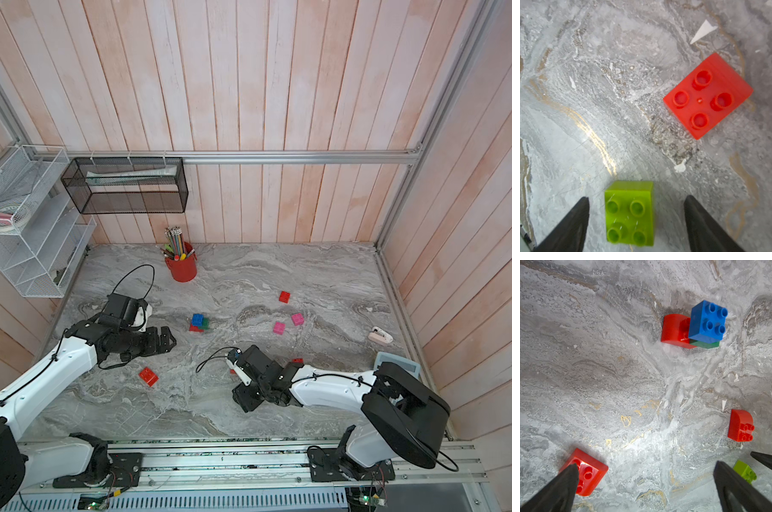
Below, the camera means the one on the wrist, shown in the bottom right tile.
the dark green brick at 704,344 left or right of hand = Right.
tool tip to the blue brick at 708,321 = 0.135 m.
the rounded red brick at 676,330 along-axis offset from the gripper tips = 0.123 m.
left/right shift for the rounded red brick at 676,330 = 0.038 m to the right.
remaining end effector advance to the dark green brick at 704,344 = 0.117 m.
Image up/down needed from the gripper axis for the dark green brick at 704,344 = Up.
wrist image vertical delta from the gripper axis to the rounded red brick at 676,330 = 0.069 m up.
